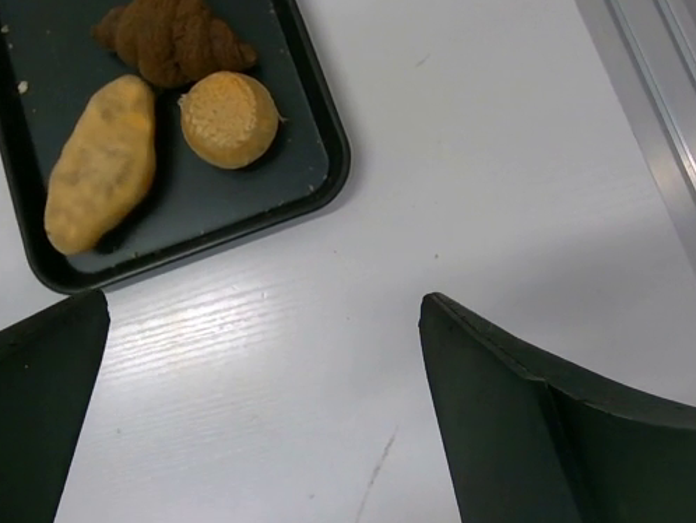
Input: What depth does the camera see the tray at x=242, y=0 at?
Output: 41.0cm
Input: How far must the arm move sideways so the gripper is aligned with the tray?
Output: 2.6cm left
